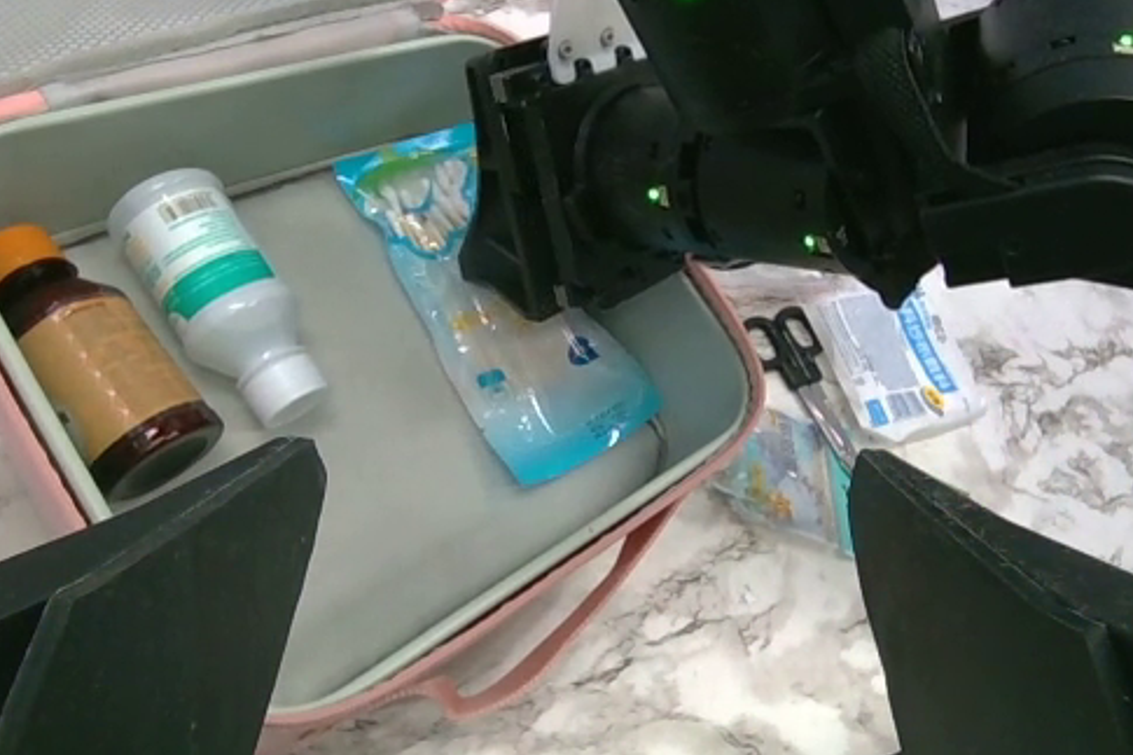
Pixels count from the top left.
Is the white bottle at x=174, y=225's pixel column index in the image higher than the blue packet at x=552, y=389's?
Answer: No.
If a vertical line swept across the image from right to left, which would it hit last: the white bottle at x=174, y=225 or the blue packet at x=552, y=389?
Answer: The white bottle.
